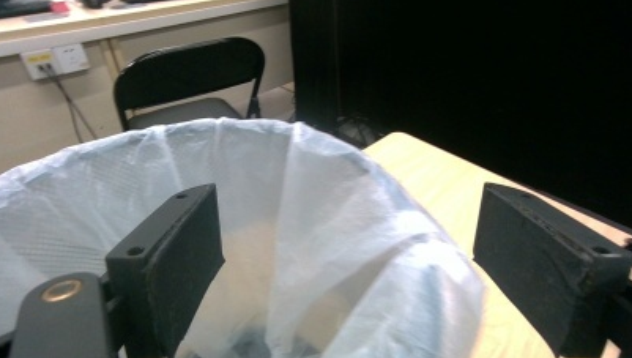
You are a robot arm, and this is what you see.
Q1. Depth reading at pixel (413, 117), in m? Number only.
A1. 1.5

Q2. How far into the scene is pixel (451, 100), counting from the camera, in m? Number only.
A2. 1.3

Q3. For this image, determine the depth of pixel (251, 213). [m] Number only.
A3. 0.3

